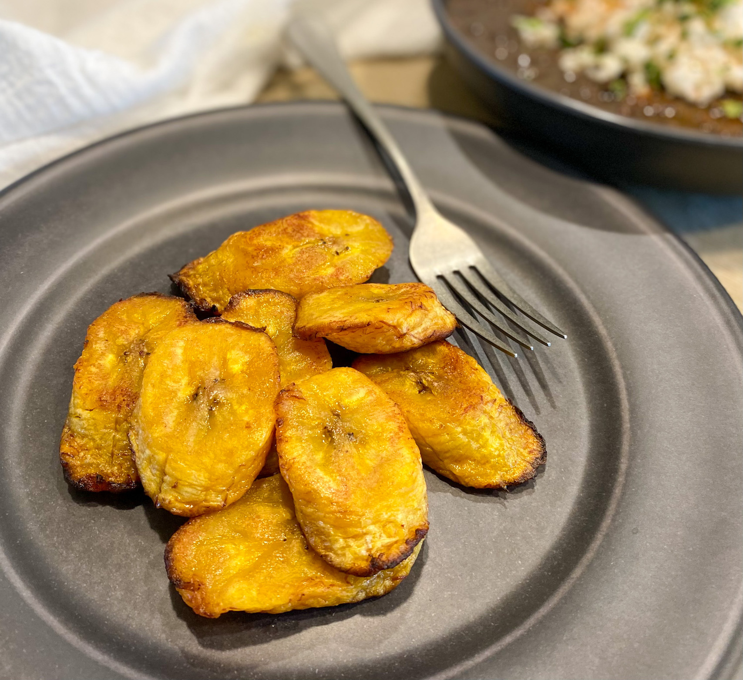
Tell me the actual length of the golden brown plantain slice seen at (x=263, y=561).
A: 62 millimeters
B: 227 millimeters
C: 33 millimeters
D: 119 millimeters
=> A
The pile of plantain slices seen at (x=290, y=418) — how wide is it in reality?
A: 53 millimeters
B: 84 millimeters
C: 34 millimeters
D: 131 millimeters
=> D
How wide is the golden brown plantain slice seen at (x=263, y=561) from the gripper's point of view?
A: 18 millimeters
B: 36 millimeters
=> B
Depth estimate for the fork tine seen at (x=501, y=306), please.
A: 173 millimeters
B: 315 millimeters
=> B
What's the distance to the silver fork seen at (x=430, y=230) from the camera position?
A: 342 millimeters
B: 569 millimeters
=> A
